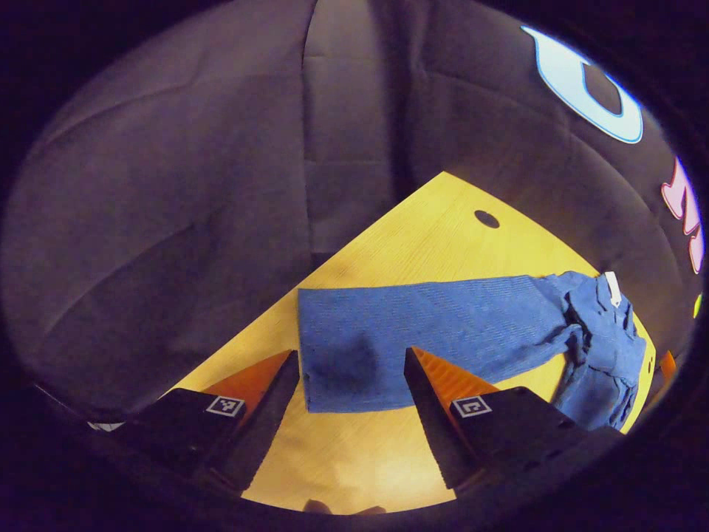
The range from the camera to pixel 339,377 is 19.0 centimetres.
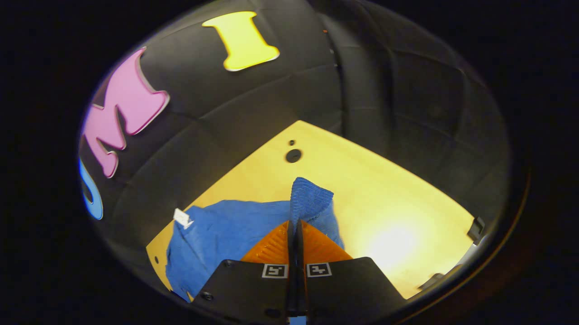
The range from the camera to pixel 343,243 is 21.4 centimetres.
